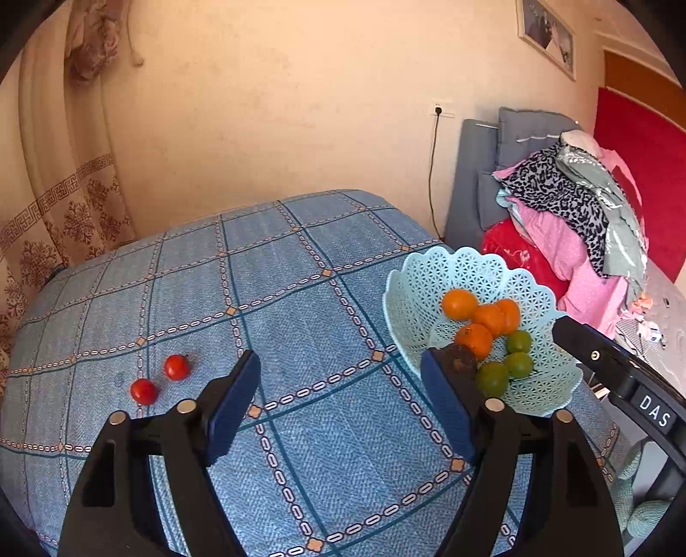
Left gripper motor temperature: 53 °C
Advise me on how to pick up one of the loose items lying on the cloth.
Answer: Close the jaws gently around the sides of a tomato so its soft skin isn't crushed.
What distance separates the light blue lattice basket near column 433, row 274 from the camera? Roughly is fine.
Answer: roughly 288 mm
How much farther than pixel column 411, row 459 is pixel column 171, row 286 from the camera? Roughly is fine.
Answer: roughly 146 mm
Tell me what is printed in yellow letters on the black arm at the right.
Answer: The letters are white, not yellow; they read DAS.
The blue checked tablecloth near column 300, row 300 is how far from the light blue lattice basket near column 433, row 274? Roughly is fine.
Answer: roughly 155 mm
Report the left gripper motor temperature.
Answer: 53 °C
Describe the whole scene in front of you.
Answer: A blue patterned cloth covers a broad surface, with two small red tomatoes on the left and a light blue lattice basket of orange and green fruit on the right. Two dark grippers reach in from the bottom of the view. Behind are a plain pale wall, a patterned curtain and a heap of clothes on grey furniture.
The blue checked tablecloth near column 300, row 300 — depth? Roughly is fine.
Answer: roughly 299 mm
